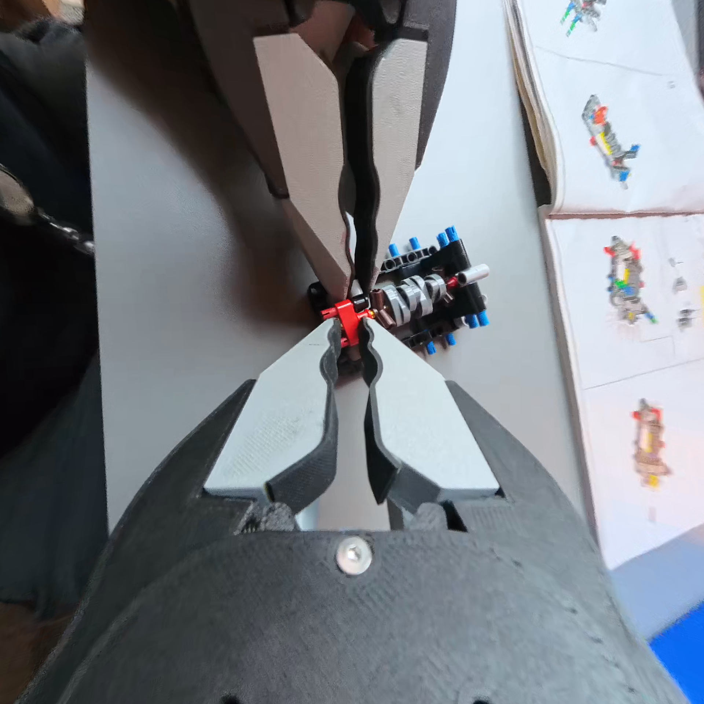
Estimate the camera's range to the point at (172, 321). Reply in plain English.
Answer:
The depth is 0.15m.
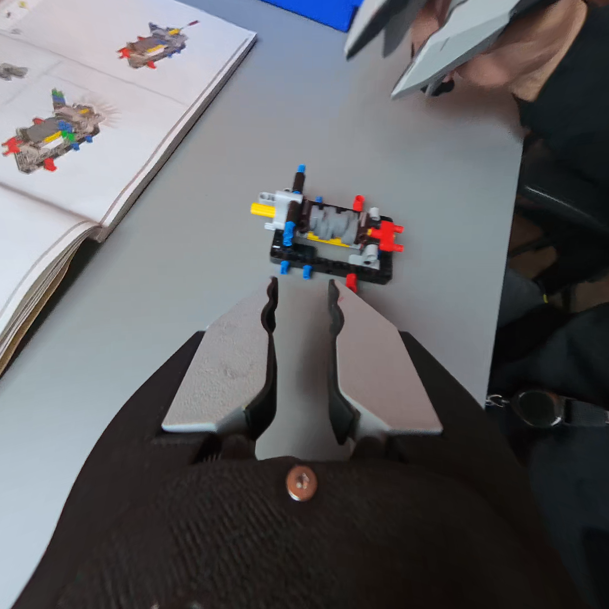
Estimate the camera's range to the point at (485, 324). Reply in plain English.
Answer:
The depth is 0.20m.
